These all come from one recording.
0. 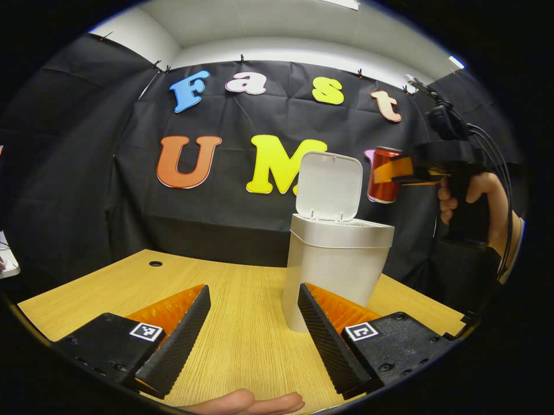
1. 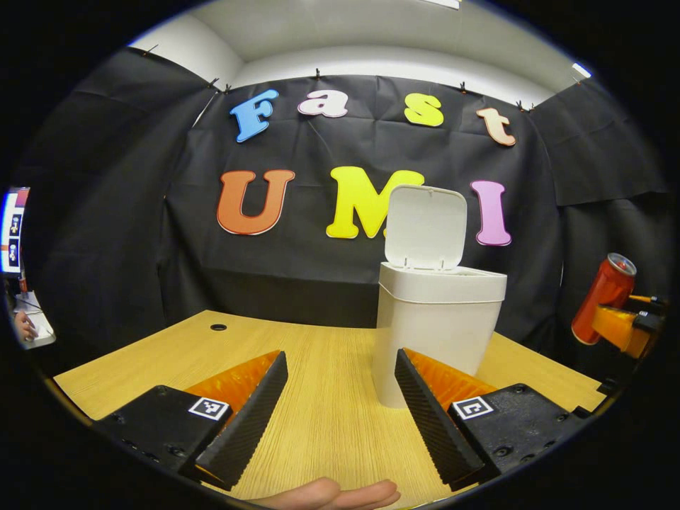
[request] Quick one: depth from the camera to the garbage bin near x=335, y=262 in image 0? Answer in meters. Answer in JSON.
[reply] {"answer_m": 0.24}
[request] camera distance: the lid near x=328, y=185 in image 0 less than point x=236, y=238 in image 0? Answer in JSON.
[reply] {"answer": true}
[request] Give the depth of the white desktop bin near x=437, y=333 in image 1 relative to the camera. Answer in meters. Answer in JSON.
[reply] {"answer_m": 0.23}
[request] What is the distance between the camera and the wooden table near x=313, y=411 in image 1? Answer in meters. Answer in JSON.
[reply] {"answer_m": 0.25}
